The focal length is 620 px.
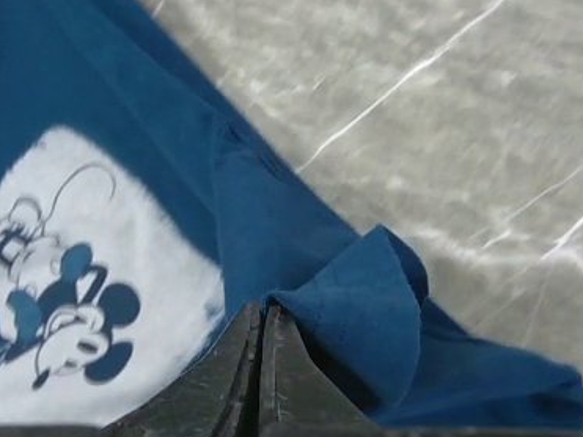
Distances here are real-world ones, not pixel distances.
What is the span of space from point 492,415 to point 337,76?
19.4 cm

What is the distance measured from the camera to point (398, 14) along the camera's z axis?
0.348 m

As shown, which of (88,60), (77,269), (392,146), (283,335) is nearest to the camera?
(283,335)

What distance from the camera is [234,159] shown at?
0.313m

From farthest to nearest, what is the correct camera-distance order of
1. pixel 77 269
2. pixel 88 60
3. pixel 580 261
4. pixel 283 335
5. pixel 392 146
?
pixel 88 60, pixel 77 269, pixel 392 146, pixel 580 261, pixel 283 335

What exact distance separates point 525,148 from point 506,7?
0.265 ft

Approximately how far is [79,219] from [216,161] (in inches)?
3.84

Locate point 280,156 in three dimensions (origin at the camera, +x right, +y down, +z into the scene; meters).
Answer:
(-0.006, -0.034, 0.340)

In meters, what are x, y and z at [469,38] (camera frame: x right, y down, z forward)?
(0.095, -0.096, 0.334)

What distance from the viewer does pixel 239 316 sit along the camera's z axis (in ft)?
0.438

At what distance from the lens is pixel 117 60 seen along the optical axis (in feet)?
1.206

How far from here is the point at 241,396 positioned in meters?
0.090

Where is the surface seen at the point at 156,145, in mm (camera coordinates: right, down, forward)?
(-77, -41, 353)

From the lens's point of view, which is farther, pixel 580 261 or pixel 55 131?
pixel 55 131

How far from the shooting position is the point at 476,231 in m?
0.307

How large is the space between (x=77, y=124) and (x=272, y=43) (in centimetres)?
12.8

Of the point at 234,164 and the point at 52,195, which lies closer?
the point at 234,164

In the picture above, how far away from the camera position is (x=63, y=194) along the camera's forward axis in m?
0.367

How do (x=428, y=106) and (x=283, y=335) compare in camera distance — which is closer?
(x=283, y=335)

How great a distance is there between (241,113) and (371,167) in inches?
3.17

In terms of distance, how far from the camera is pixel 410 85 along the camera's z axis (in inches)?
13.18

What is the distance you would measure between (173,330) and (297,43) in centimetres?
17.6

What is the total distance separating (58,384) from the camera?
33.6 centimetres
